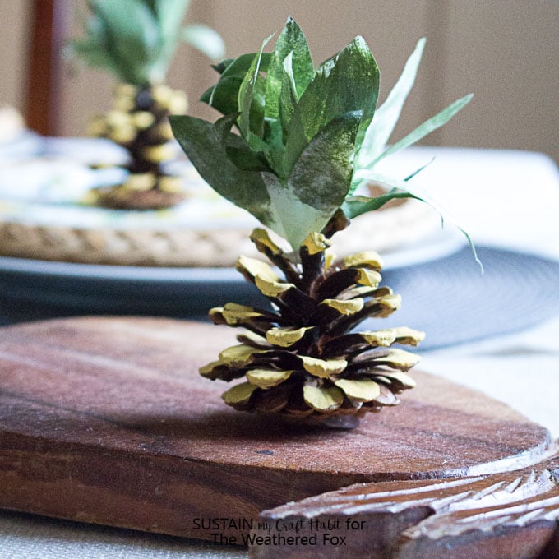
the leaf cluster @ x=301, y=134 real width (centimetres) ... 9.6
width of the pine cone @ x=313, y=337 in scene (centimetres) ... 7.2
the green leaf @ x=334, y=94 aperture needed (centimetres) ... 2.3
